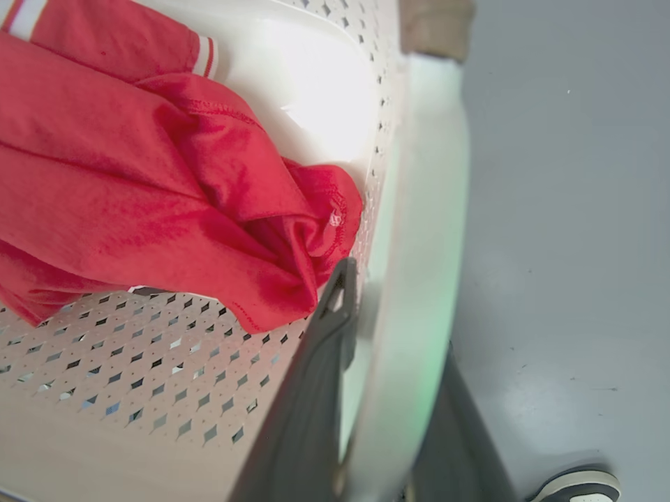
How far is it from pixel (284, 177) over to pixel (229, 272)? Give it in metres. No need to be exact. Somewhere around 0.06 meters.
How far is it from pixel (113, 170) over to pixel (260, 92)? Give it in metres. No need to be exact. Somewhere around 0.10 meters.
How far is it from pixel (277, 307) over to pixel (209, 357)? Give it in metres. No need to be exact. Somewhere around 0.06 meters.
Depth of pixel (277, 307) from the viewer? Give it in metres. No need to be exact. 0.21 meters from the camera.
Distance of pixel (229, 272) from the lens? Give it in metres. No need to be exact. Somewhere near 0.20 meters.
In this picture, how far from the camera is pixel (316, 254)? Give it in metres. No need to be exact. 0.22 meters from the camera.
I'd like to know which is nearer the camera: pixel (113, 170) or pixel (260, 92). It looks like pixel (113, 170) is nearer.
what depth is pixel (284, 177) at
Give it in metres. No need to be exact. It's roughly 0.20 meters from the lens.
